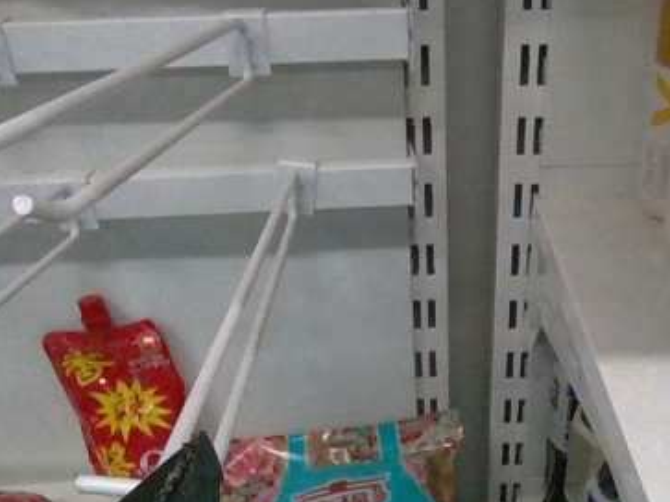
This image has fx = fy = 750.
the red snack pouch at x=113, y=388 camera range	23 in
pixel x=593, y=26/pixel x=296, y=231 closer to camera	Pixel x=593, y=26
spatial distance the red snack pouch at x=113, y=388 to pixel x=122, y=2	11 in
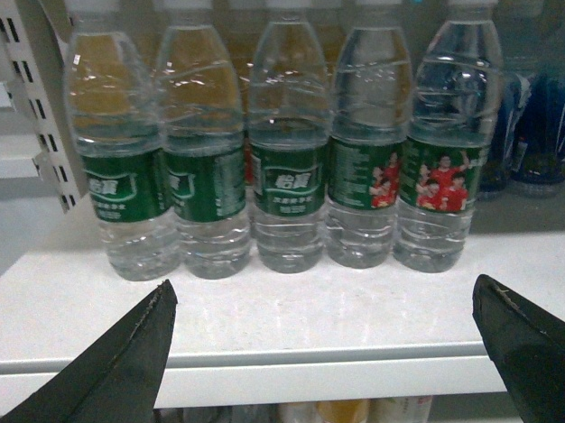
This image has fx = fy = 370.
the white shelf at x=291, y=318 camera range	11 in
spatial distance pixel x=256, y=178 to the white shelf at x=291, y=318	4 in
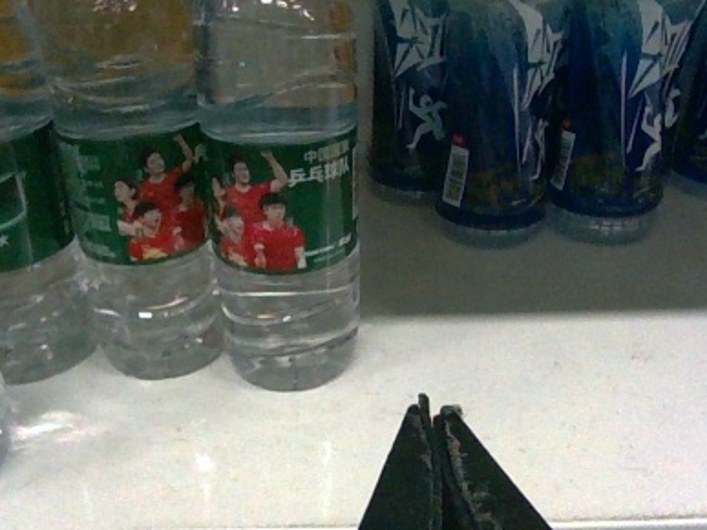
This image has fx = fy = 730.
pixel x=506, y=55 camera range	15 in
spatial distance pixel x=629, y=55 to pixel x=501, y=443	9 in
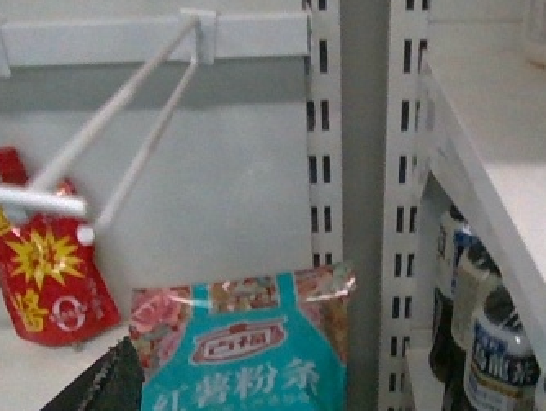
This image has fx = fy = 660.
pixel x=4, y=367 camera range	23 in
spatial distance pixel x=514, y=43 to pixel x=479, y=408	11 in
